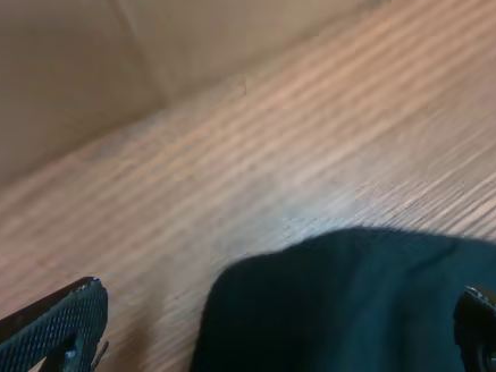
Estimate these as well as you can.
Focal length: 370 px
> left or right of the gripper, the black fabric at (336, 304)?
From the hand's current position, the black fabric at (336, 304) is to the right.
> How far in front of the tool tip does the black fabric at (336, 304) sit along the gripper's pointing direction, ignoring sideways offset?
The approach depth from the fingertips to the black fabric at (336, 304) is about 47 millimetres.
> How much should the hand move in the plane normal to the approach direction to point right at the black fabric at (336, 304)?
Aligning the claw with the black fabric at (336, 304) in gripper coordinates takes 24 millimetres to the right and 51 millimetres down.
